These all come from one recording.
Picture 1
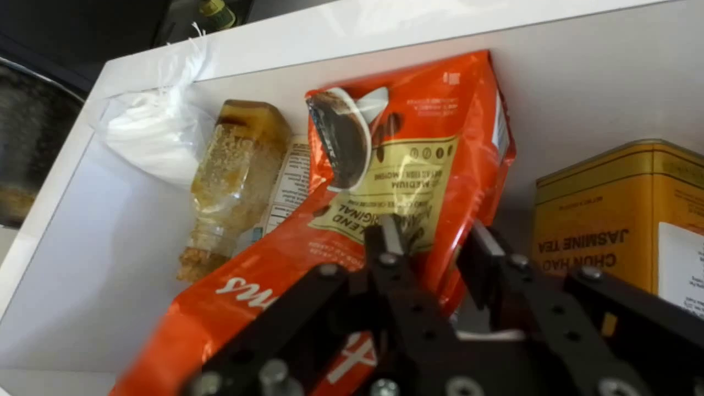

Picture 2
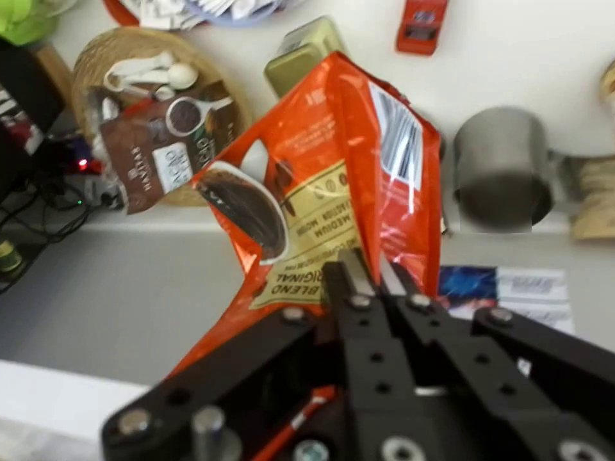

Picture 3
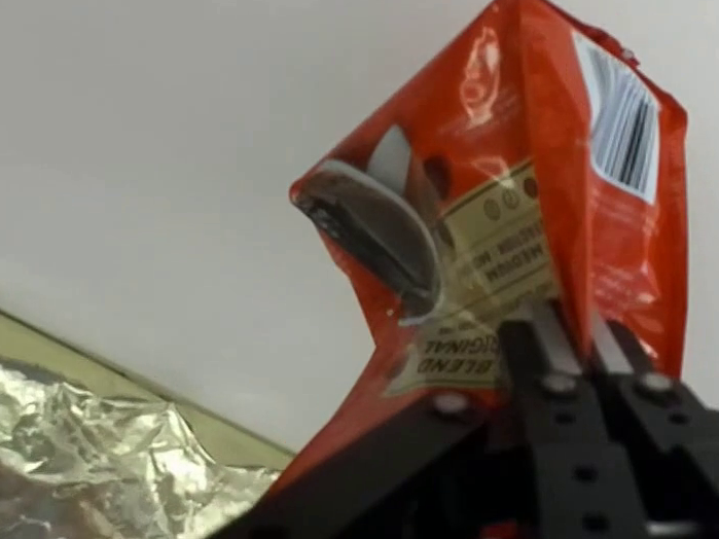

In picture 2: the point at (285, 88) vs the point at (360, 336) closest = point at (360, 336)
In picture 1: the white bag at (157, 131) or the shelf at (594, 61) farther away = white bag
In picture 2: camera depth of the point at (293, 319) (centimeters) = 11.8
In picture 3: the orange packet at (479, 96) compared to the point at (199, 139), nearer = orange packet at (479, 96)
